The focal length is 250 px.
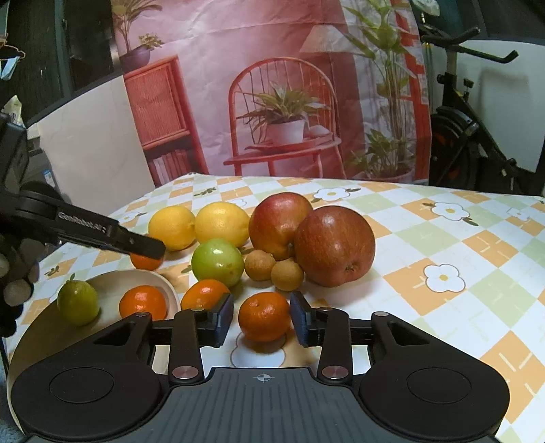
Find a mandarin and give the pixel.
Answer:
[143,302]

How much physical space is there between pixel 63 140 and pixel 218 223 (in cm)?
128.3

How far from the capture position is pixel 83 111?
0.907m

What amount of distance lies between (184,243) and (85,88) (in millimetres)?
1282

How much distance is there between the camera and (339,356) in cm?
6.3

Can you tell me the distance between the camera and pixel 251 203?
39.8 cm

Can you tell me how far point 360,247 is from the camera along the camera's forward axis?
17.4 cm

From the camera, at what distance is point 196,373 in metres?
0.056

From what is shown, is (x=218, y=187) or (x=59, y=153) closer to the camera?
(x=218, y=187)

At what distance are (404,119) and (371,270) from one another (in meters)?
1.022

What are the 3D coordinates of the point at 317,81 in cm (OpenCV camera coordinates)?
(20.6, -57.3, 78.8)

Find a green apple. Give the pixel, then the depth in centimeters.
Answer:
(218, 262), 20.4 centimeters

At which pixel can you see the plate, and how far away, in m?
[160,281], 0.209 m

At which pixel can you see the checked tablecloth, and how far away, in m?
(443, 239), 0.218 m

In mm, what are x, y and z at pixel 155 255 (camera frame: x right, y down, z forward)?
(-95, 15, 215)

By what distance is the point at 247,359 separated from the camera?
0.157 m

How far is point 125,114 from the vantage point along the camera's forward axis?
0.969 meters

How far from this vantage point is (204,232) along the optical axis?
0.857 ft

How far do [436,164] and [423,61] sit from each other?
1.712 feet

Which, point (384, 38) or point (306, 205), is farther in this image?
point (384, 38)

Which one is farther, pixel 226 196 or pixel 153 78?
pixel 153 78
